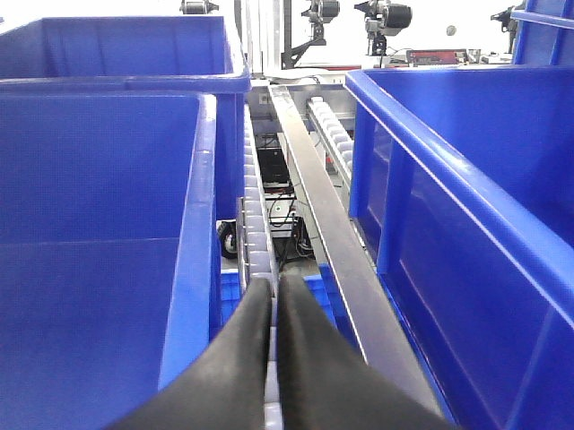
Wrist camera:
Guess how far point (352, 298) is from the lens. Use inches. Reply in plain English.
Seen from the camera, point (352, 298) lies at a depth of 12.9 inches.
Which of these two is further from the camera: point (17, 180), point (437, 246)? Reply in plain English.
In this photo, of point (17, 180) and point (437, 246), the more distant one is point (17, 180).
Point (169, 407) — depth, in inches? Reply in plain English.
From where the picture was taken, point (169, 407) is about 2.4 inches away.
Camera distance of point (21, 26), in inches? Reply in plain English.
The camera's distance to point (21, 26) comes out to 27.6 inches.
